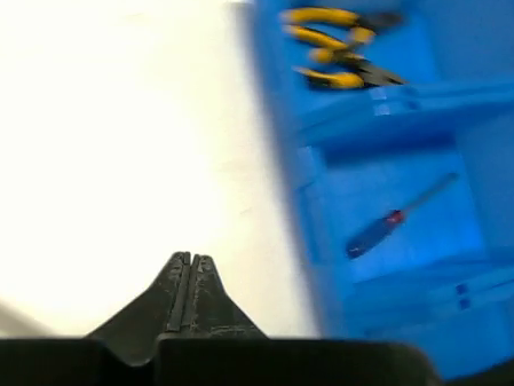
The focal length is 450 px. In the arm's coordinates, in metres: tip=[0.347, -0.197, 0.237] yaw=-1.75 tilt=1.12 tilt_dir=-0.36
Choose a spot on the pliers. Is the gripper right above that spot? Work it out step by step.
Pliers: pixel (333, 52)
Going straight down, the gripper lands at: (105, 288)
Offset right in the image ≈ 0.207 m
Offset up in the image ≈ 0.233 m
Image right, in the arm's axes = (cos(yaw), sin(yaw)) = (cos(-1.75), sin(-1.75)) = (-0.178, -0.984)
Image up, in the arm's axes = (-sin(yaw), cos(yaw)) = (0.984, -0.178)
Move = offset right × image right + offset up × image up = 0.207 × (-0.178, -0.984) + 0.233 × (0.984, -0.178) = (0.192, -0.245) m
Target = tip + move = (0.347, -0.197) + (0.192, -0.245) = (0.539, -0.442) m
Distance to move = √(0.192² + (-0.245)²) = 0.311 m
Lined up (within 0.02 m)? 0.311 ≥ 0.02, so no
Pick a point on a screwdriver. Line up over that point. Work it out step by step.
Screwdriver: pixel (381, 227)
Going straight down, the gripper lands at: (105, 288)
Offset right in the image ≈ 0.263 m
Offset up in the image ≈ 0.063 m
Image right, in the arm's axes = (cos(yaw), sin(yaw)) = (cos(-1.75), sin(-1.75)) = (-0.178, -0.984)
Image up, in the arm's axes = (-sin(yaw), cos(yaw)) = (0.984, -0.178)
Move = offset right × image right + offset up × image up = 0.263 × (-0.178, -0.984) + 0.063 × (0.984, -0.178) = (0.015, -0.270) m
Target = tip + move = (0.347, -0.197) + (0.015, -0.270) = (0.362, -0.467) m
Distance to move = √(0.015² + (-0.270)²) = 0.270 m
Already lined up (within 0.02 m)? 0.270 ≥ 0.02, so no
